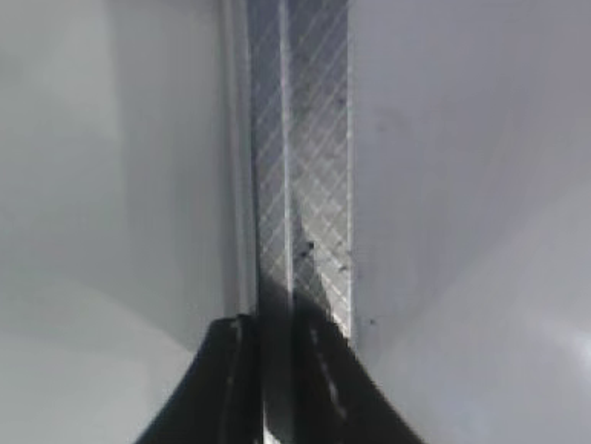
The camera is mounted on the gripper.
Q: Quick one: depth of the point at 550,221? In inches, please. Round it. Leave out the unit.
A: 5
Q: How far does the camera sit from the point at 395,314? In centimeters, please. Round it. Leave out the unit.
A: 12
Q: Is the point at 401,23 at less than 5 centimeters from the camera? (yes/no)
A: No.
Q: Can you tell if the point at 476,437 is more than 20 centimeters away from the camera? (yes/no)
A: No.
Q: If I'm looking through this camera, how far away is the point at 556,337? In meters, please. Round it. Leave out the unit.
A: 0.13
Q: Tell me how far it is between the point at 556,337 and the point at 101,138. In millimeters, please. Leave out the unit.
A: 81
